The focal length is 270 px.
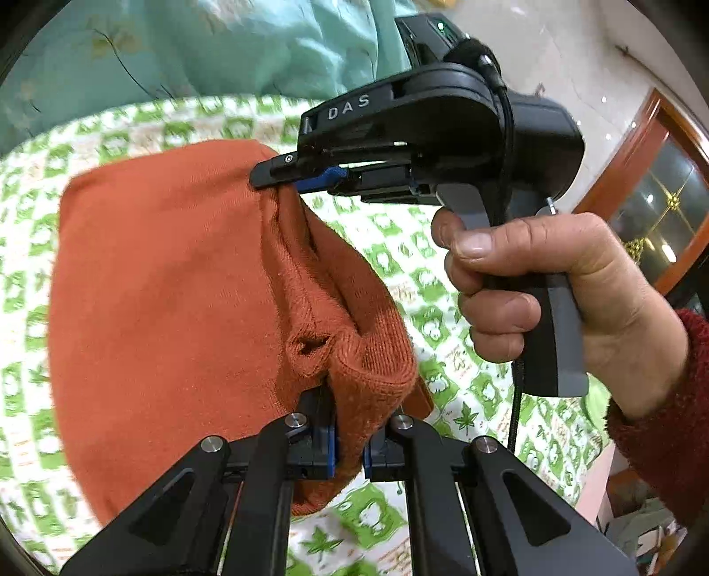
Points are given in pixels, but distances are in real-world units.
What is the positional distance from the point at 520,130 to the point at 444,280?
25.9 centimetres

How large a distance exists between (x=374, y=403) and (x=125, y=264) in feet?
0.522

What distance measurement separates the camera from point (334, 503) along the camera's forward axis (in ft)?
0.501

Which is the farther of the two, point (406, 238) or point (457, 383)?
point (406, 238)

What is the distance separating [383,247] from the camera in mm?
311

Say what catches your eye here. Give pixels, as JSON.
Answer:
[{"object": "small rust-orange knit garment", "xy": [169, 284]}, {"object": "wooden cabinet", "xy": [656, 195]}, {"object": "green-and-white patterned bedspread", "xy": [439, 277]}]

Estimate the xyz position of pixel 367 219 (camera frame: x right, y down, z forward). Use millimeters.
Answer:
(21, -98, 328)

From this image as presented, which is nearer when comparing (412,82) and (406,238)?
(412,82)

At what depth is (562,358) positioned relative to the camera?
0.089m

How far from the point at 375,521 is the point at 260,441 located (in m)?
0.151

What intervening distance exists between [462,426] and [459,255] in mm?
181

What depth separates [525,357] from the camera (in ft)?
0.327

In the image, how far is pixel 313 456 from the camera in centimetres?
6.7

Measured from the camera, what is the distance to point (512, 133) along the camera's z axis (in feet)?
0.232

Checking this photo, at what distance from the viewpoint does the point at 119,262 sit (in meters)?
0.122

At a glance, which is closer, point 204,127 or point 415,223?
point 204,127

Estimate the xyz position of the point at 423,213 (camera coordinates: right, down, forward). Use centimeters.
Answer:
(11.1, -12.7, 38.8)

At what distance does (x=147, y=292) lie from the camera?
126 mm
